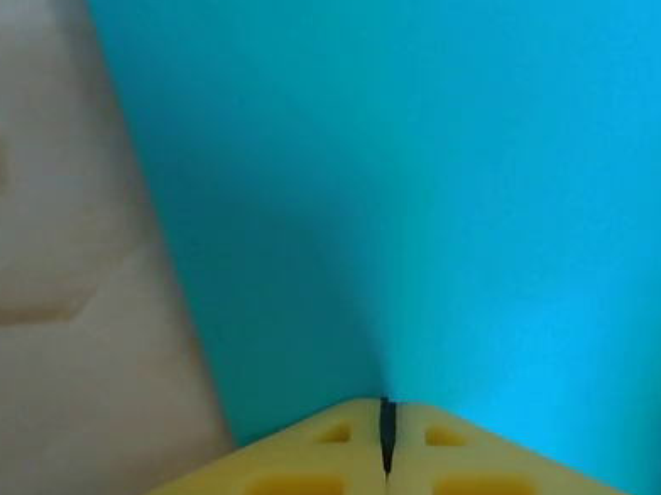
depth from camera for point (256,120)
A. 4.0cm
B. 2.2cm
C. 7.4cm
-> C
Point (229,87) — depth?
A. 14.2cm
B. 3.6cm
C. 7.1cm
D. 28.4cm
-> C
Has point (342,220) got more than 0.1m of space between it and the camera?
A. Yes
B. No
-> B
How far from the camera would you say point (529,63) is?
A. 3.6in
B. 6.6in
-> A
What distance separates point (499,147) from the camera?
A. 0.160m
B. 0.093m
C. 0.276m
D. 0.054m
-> B
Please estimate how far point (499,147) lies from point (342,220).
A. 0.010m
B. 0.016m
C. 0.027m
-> C
